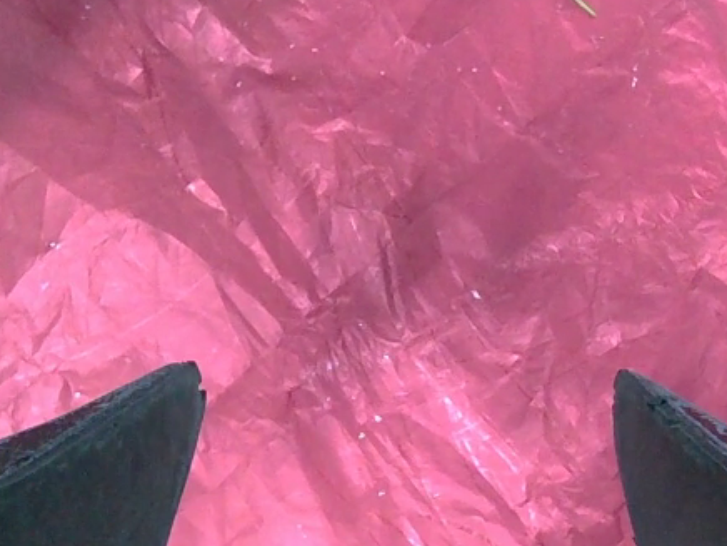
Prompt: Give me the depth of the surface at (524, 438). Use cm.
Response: 27.7

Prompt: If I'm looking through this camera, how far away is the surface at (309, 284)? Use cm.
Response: 28.5

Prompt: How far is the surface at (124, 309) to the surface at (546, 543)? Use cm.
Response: 18.7

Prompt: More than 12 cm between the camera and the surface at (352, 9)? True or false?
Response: True.

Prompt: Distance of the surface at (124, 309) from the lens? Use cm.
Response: 28.5

